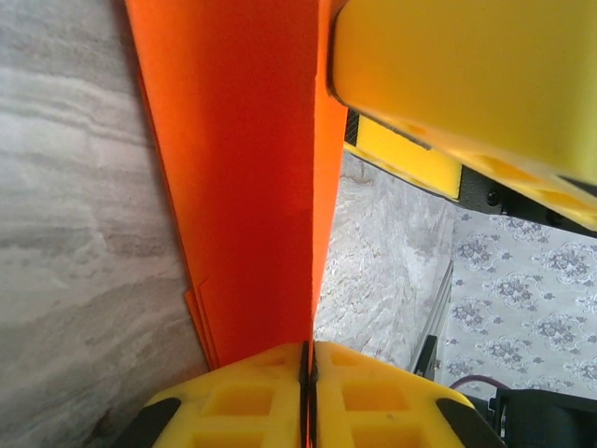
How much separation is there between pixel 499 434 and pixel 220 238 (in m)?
0.350

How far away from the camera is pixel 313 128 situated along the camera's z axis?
63 mm

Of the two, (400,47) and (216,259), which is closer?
(400,47)

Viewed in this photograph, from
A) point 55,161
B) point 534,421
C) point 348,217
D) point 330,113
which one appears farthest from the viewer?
point 534,421

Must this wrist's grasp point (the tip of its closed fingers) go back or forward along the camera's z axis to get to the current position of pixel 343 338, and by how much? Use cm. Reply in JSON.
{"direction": "forward", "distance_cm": 6.9}

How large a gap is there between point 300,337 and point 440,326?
50.1 cm

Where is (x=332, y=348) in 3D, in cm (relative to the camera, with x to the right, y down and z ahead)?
(0.7, 2.8, 8.3)

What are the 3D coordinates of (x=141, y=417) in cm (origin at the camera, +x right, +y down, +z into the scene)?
(-2.6, 3.1, 5.7)

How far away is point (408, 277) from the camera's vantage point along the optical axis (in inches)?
10.99

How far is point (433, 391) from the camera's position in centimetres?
6.5

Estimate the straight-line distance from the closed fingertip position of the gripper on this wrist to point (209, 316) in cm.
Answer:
3.1

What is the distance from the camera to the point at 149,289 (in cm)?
6.5

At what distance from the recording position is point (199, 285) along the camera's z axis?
72 mm

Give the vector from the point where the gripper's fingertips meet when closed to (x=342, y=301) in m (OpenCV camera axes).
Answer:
(0.015, -0.003, 0.062)

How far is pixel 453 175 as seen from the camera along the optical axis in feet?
0.382

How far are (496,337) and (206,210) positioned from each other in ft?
2.216

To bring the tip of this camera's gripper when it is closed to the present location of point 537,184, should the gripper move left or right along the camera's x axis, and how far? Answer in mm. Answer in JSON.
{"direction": "right", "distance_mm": 35}

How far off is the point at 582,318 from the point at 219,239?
0.664 meters

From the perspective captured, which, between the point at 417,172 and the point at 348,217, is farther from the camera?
the point at 348,217

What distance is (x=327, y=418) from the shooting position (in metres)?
0.057

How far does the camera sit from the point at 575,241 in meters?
0.525

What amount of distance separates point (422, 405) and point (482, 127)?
0.045 meters

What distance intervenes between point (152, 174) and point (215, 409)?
42 millimetres

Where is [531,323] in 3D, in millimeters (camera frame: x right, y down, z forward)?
(368, 159, 584)

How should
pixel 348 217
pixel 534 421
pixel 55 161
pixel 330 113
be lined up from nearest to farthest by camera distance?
pixel 55 161, pixel 330 113, pixel 348 217, pixel 534 421

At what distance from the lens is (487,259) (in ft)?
1.923

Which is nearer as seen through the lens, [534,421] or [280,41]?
[280,41]
